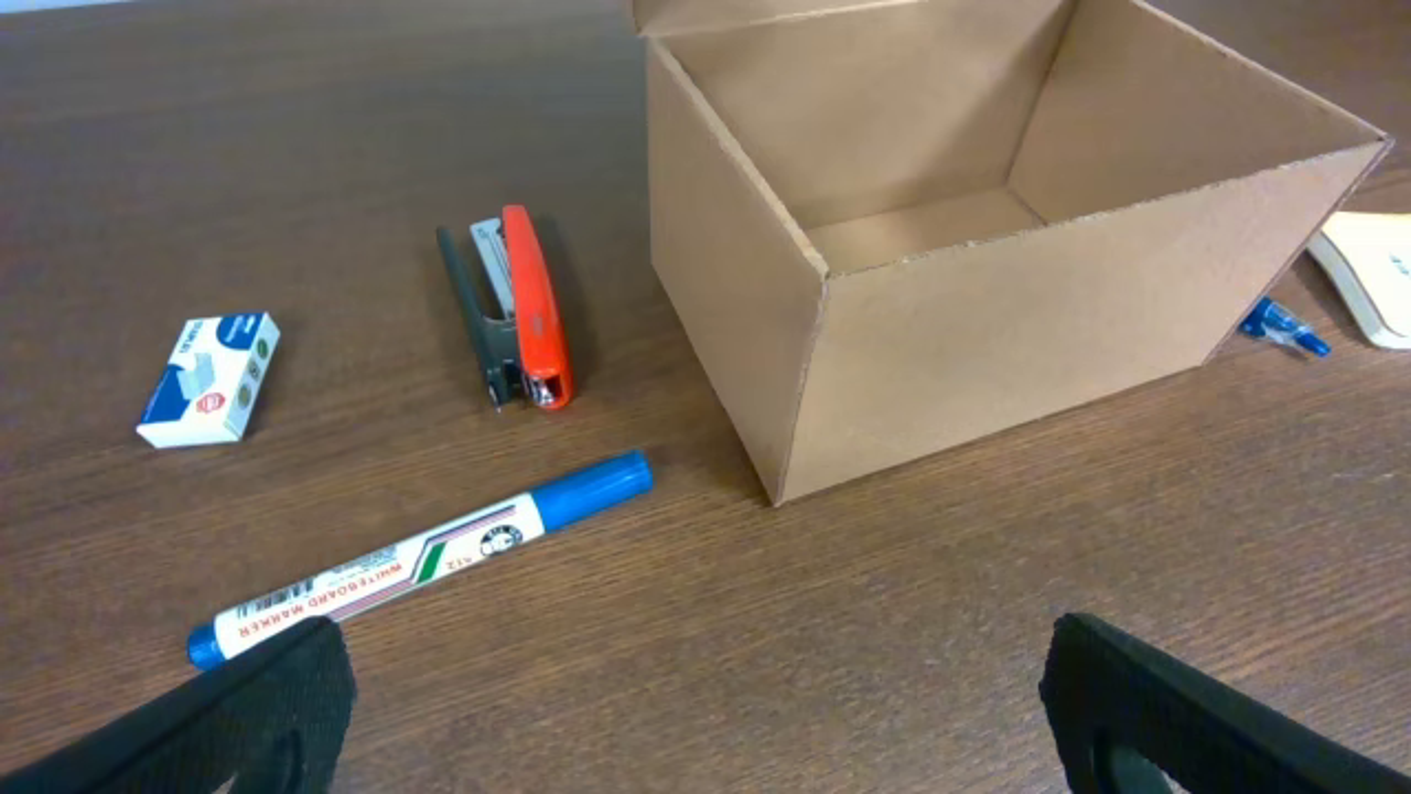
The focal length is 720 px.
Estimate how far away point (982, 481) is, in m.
0.253
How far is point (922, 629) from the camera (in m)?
0.219
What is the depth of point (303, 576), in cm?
22.2
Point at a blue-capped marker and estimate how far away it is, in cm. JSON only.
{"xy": [400, 570], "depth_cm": 21.1}
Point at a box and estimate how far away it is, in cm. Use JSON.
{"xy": [993, 195], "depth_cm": 35.6}
